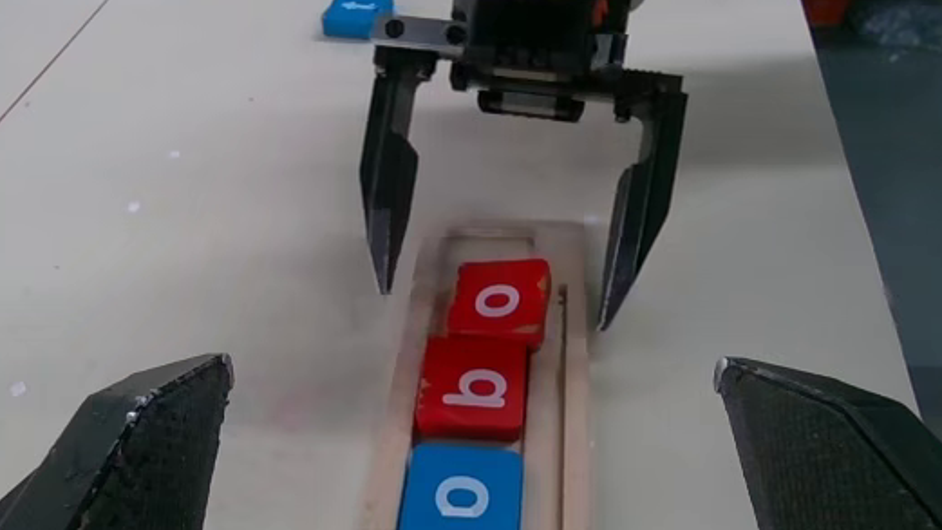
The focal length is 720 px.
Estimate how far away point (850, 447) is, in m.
0.074
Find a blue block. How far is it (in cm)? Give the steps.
Location: (460, 491)
Opposite edges: (403, 493), (520, 506)
Size in pixels = √((520 - 403)² + (506 - 493)²) = 118 px
True size ≈ 3.1 cm
Distance = focal length × true size / size in pixels = 720 × 3.1 / 118 = 18.9 cm
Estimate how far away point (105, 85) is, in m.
0.350
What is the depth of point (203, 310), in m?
0.249
